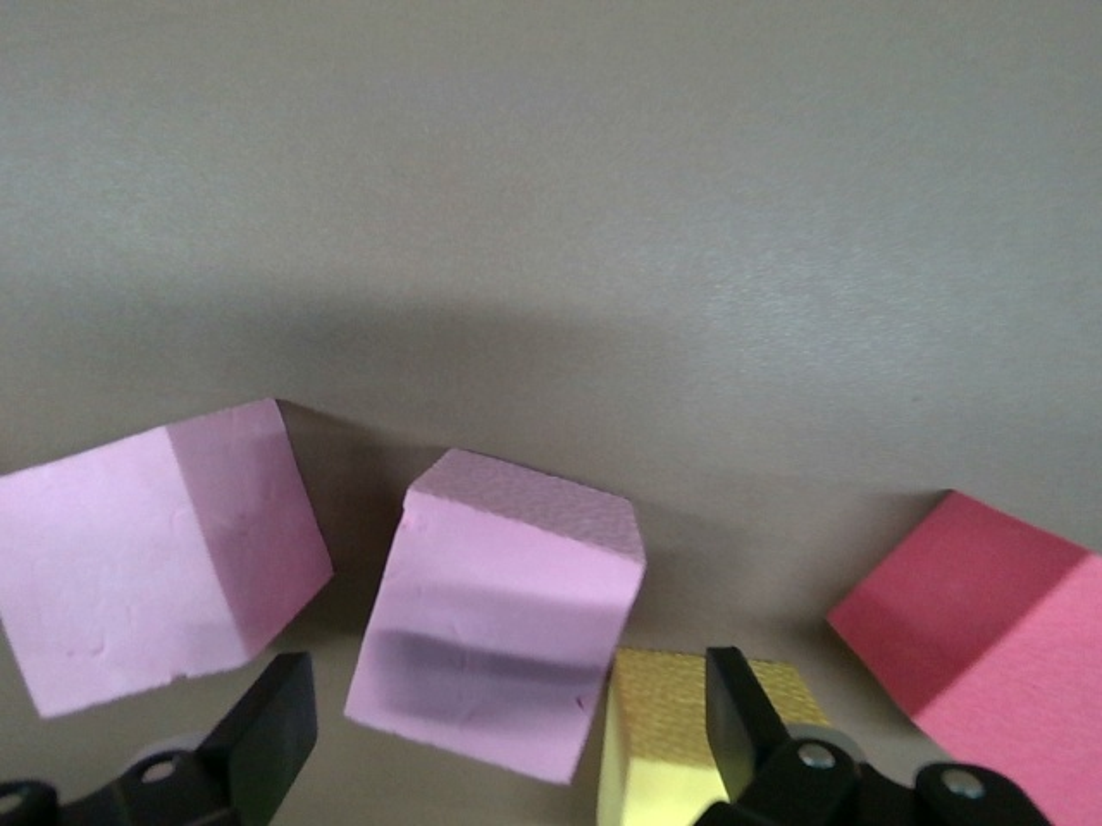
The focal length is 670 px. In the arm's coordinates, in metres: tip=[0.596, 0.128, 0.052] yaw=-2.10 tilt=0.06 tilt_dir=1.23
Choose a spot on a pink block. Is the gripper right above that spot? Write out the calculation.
Pink block: at (498, 635)
Going straight down, the gripper lands at: (511, 658)
Gap right in the image ≈ -0.003 m
Gap up in the image ≈ 0.007 m
Image right, in the arm's axes = (cos(yaw), sin(yaw)) = (cos(-2.10), sin(-2.10)) = (-0.505, -0.863)
Image up, in the arm's axes = (-sin(yaw), cos(yaw)) = (0.863, -0.505)
Move = gap right × image right + gap up × image up = -0.003 × (-0.505, -0.863) + 0.007 × (0.863, -0.505) = (0.008, -0.001) m
Target = tip + move = (0.596, 0.128) + (0.008, -0.001) = (0.604, 0.127) m
Length of the move = √(0.008² + (-0.001)²) = 0.008 m
Lined up (within 0.02 m)? 0.008 < 0.02, so yes
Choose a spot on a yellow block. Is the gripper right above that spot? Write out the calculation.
Yellow block: at (691, 740)
Going straight down, the gripper lands at: (511, 658)
Gap right in the image ≈ 0.046 m
Gap up in the image ≈ -0.030 m
Image right, in the arm's axes = (cos(yaw), sin(yaw)) = (cos(-2.10), sin(-2.10)) = (-0.505, -0.863)
Image up, in the arm's axes = (-sin(yaw), cos(yaw)) = (0.863, -0.505)
Move = gap right × image right + gap up × image up = 0.046 × (-0.505, -0.863) + (-0.030) × (0.863, -0.505) = (-0.049, -0.025) m
Target = tip + move = (0.596, 0.128) + (-0.049, -0.025) = (0.547, 0.103) m
Length of the move = √((-0.049)² + (-0.025)²) = 0.055 m
Lined up (within 0.02 m)? 0.055 ≥ 0.02, so no
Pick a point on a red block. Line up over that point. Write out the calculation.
Red block: at (980, 622)
Going straight down, the gripper lands at: (511, 658)
Gap right in the image ≈ 0.118 m
Gap up in the image ≈ 0.006 m
Image right, in the arm's axes = (cos(yaw), sin(yaw)) = (cos(-2.10), sin(-2.10)) = (-0.505, -0.863)
Image up, in the arm's axes = (-sin(yaw), cos(yaw)) = (0.863, -0.505)
Move = gap right × image right + gap up × image up = 0.118 × (-0.505, -0.863) + 0.006 × (0.863, -0.505) = (-0.054, -0.105) m
Target = tip + move = (0.596, 0.128) + (-0.054, -0.105) = (0.542, 0.023) m
Length of the move = √((-0.054)² + (-0.105)²) = 0.118 m
Lined up already (within 0.02 m)? 0.118 ≥ 0.02, so no
